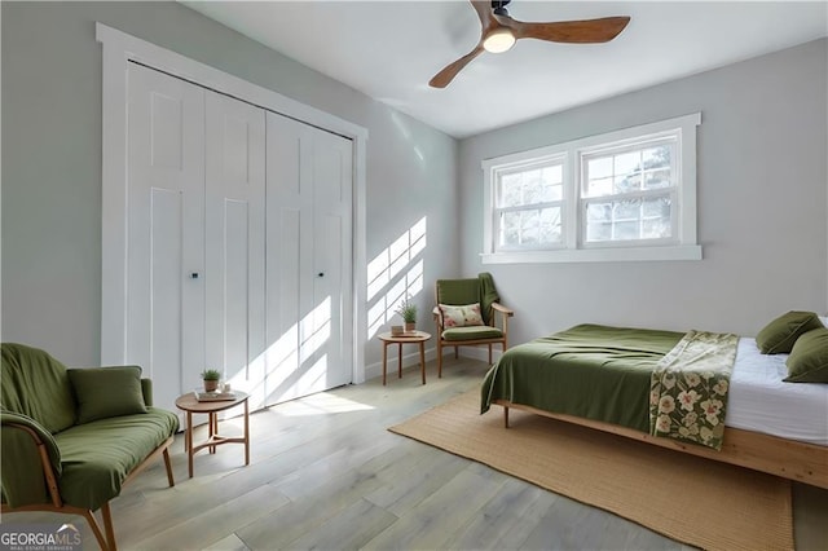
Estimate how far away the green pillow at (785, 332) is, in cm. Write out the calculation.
Edges: (761, 353), (814, 313)
Real size ~ 39.8 cm
Size in pixels = sqrt((814 - 761)**2 + (353 - 313)**2) = 66 px
Focal length ~ 400 px
Distance = focal length * real size / size in pixels = 400 * 39.8 / 66 = 241.2 cm
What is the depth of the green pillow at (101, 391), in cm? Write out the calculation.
Edges: (74, 397), (142, 385)
Real size ~ 31.2 cm
Size in pixels = sqrt((142 - 74)**2 + (397 - 385)**2) = 69 px
Distance = focal length * real size / size in pixels = 400 * 31.2 / 69 = 180.9 cm
